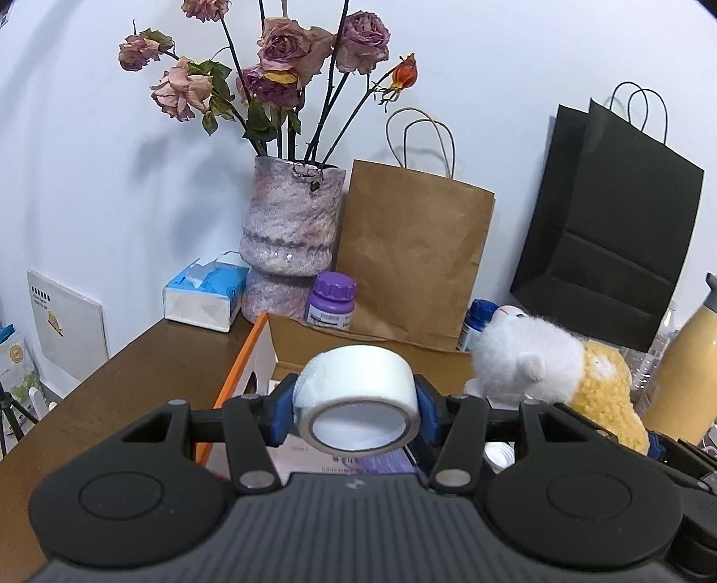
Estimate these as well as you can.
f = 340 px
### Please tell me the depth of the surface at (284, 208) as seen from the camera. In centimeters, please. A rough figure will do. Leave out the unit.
39

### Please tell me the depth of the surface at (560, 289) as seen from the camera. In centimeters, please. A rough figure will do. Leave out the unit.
39

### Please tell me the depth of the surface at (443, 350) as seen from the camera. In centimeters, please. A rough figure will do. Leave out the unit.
39

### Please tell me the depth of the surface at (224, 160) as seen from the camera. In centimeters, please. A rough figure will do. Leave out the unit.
50

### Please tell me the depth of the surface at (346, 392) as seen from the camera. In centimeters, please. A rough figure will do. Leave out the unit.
11

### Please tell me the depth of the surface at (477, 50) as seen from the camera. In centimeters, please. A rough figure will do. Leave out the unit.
38

